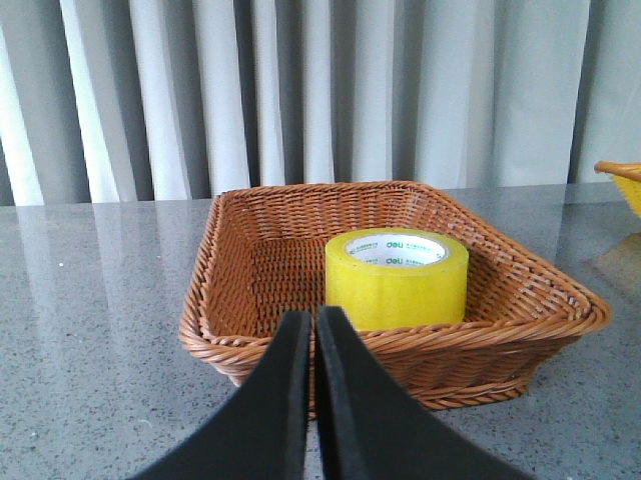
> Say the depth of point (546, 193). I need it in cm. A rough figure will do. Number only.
78
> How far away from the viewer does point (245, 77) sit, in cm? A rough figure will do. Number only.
73
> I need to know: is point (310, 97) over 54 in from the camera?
Nope
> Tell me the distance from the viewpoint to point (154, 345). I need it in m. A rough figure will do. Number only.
0.37
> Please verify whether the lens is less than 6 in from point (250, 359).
Nope
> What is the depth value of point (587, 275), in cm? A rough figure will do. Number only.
48
